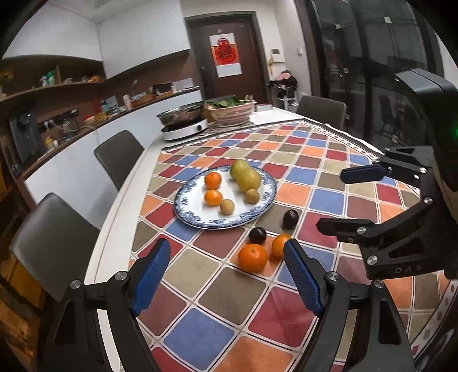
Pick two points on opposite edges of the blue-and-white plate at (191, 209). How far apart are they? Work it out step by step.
Real size ≈ 21.5 cm
Edges: (174, 210), (276, 184)
Apparent size = √((276 - 174)² + (210 - 184)²) = 105 px
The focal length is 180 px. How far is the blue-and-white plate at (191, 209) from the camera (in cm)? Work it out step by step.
Depth = focal length · real size / apparent size = 180 · 21.5 / 105 = 36.9 cm
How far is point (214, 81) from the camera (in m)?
2.039
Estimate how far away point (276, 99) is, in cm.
209.6
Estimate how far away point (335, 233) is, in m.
0.121
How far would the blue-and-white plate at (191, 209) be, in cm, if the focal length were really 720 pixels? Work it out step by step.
Depth = focal length · real size / apparent size = 720 · 21.5 / 105 = 147.4 cm
